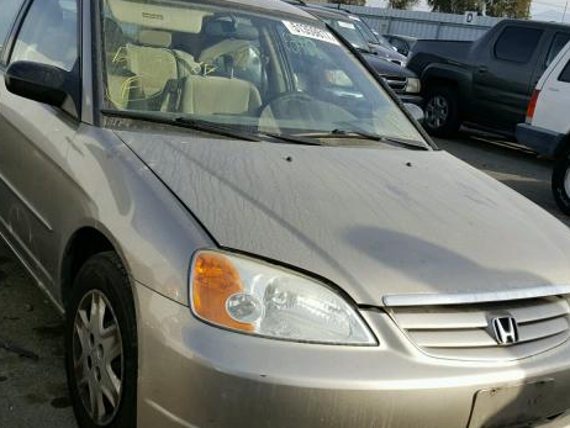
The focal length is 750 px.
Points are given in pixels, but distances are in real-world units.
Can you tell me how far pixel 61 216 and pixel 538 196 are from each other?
6.51 m

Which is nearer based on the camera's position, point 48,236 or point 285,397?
point 285,397

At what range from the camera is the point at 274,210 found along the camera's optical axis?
245 cm

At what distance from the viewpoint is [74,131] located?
9.58ft

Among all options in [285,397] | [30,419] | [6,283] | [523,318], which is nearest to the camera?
[285,397]

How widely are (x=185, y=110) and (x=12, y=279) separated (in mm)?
1611

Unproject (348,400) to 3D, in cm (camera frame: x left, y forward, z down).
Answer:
(-17, 204, 51)

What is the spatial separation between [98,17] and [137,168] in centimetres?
96

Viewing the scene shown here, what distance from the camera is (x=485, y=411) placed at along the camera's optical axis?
2213 millimetres

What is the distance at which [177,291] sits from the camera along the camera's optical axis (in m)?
2.16

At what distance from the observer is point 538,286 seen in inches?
96.5

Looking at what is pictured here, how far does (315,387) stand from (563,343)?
3.03 feet

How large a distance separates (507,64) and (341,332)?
9317 millimetres

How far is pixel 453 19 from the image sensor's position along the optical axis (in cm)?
3754

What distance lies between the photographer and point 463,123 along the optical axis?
11.4m

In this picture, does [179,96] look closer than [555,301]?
No

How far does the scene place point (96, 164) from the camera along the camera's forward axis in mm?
2706

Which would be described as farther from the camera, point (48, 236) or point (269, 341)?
point (48, 236)

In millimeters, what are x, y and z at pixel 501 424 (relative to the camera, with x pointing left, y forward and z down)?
(-663, 2291, 646)

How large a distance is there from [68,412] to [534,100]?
242 inches

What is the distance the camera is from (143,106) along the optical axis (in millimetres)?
3048

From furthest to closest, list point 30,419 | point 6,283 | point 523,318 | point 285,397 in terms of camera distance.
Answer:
point 6,283, point 30,419, point 523,318, point 285,397

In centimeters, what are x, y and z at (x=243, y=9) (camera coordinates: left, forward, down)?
(20, 371, -101)
